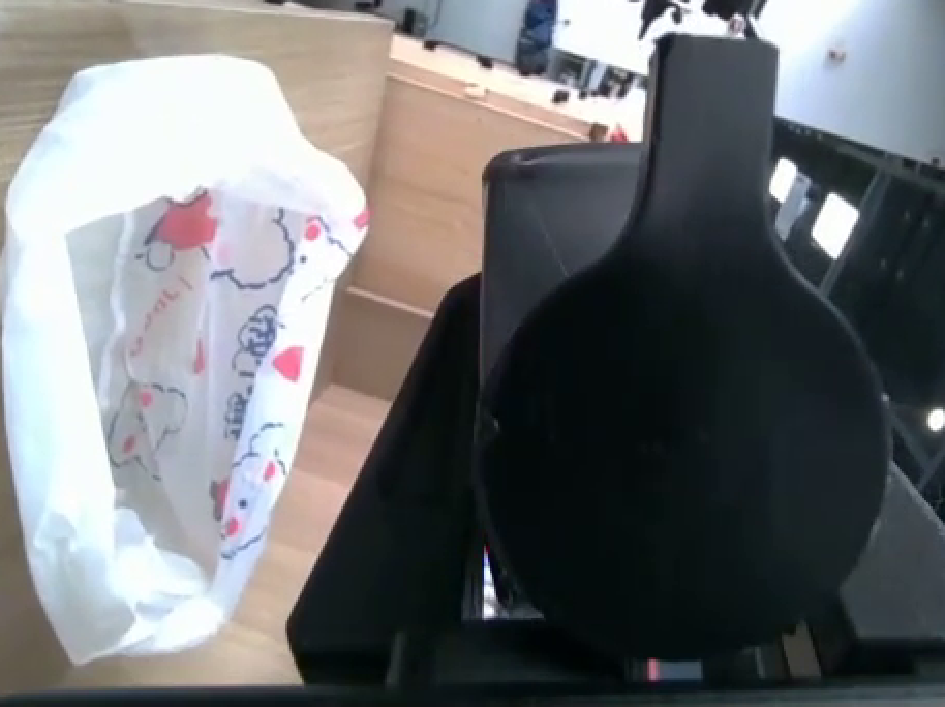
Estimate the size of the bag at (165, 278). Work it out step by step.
Physical span ≈ 32.7 cm
Opposite edges: (55, 630), (234, 58)
Span in pixels = √((234 − 55)² + (630 − 58)²) = 599 px
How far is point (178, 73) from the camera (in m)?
0.356
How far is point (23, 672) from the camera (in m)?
0.464
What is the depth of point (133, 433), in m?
0.481
